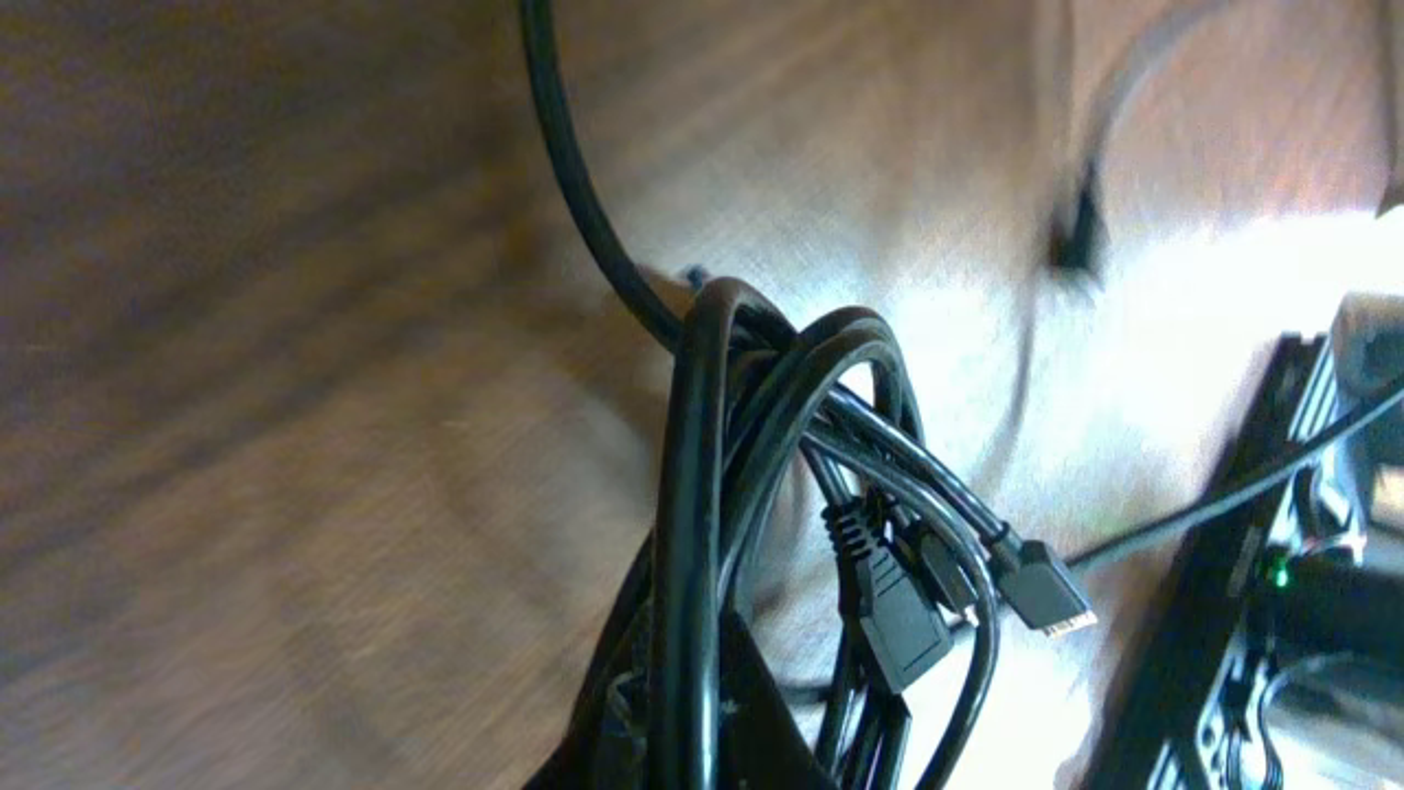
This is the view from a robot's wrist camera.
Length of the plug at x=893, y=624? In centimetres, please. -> About 4cm, I think.
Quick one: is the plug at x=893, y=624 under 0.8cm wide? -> no
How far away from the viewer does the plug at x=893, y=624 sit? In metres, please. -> Roughly 0.16m.
